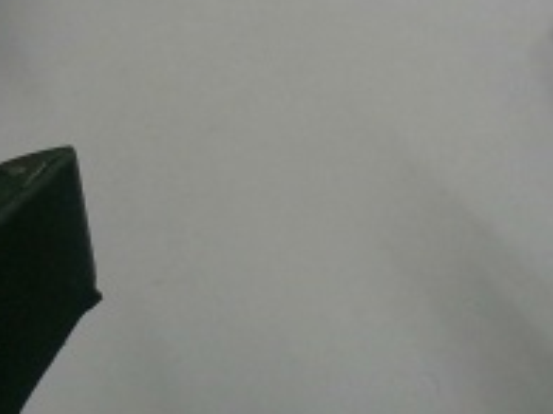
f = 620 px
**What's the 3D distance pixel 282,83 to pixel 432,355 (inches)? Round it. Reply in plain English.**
It comes to 5 inches.

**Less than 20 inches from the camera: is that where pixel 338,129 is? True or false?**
true

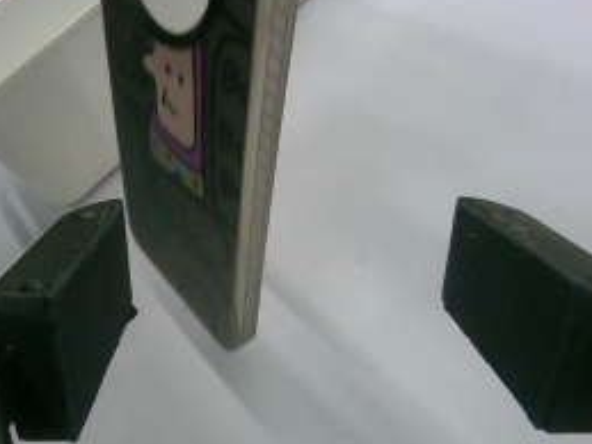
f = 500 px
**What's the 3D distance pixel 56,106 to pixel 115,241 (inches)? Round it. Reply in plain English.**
It comes to 8 inches.

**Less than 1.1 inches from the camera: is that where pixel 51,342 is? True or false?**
false

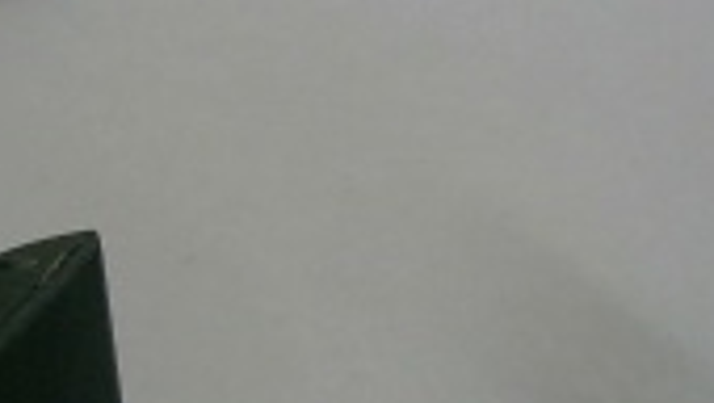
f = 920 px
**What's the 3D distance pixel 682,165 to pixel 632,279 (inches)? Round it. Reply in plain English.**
It comes to 1 inch.

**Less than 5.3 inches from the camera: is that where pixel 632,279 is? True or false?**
false

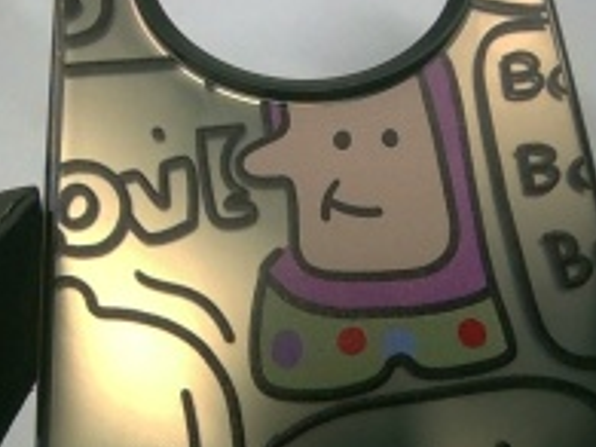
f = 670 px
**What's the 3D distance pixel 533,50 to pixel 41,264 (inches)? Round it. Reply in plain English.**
It comes to 3 inches.

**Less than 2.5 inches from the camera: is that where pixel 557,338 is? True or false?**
false

